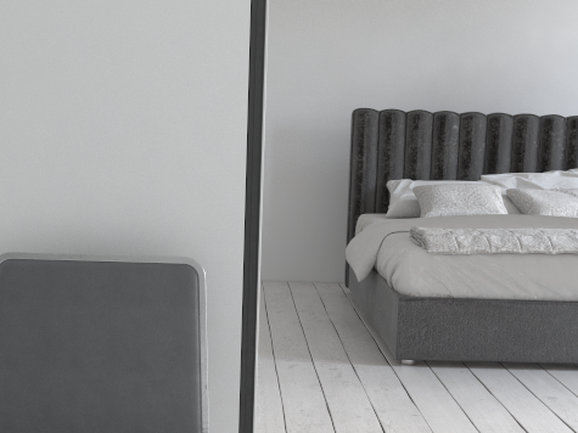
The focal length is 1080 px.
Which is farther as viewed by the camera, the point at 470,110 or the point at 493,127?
the point at 470,110

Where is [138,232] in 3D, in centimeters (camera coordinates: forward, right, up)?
(222, -31, -3)

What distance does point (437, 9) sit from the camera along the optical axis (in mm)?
7181

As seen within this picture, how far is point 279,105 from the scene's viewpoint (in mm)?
7186

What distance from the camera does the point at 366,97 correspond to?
23.7 ft

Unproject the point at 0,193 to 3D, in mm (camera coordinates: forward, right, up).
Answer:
(2202, -587, 45)

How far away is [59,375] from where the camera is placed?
2068mm

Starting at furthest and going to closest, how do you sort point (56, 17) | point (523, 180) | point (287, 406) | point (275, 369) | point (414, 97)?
point (414, 97), point (523, 180), point (275, 369), point (287, 406), point (56, 17)

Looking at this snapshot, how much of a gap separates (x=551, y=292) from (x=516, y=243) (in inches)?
10.5

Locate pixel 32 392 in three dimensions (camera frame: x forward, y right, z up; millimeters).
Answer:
(2060, -495, -339)

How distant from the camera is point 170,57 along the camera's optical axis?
2195mm

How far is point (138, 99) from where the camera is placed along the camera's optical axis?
7.21 ft

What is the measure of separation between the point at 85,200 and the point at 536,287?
2997 mm

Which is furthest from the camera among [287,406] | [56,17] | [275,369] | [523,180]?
[523,180]

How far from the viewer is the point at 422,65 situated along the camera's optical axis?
284 inches

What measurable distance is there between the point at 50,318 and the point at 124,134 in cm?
40

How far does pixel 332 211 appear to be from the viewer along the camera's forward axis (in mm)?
7264

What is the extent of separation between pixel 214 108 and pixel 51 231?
42 centimetres

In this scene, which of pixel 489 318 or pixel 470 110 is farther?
pixel 470 110

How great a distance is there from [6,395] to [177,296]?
379mm

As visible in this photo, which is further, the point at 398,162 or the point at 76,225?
the point at 398,162

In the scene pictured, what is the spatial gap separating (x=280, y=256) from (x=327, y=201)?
1.60 ft

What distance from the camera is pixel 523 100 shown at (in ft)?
23.8
